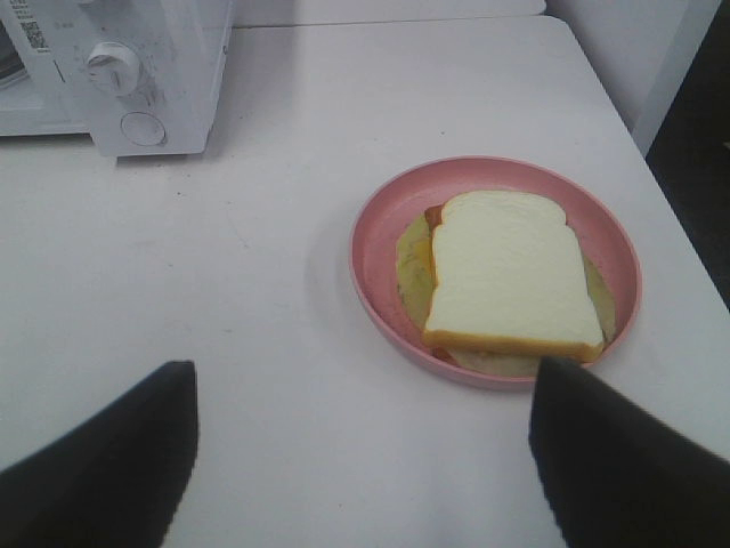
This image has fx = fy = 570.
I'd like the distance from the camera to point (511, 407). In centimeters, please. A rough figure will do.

37 cm

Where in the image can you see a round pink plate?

(382, 218)

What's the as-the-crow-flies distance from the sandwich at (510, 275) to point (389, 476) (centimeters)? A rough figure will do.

15 cm

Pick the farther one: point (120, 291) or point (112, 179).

Point (112, 179)

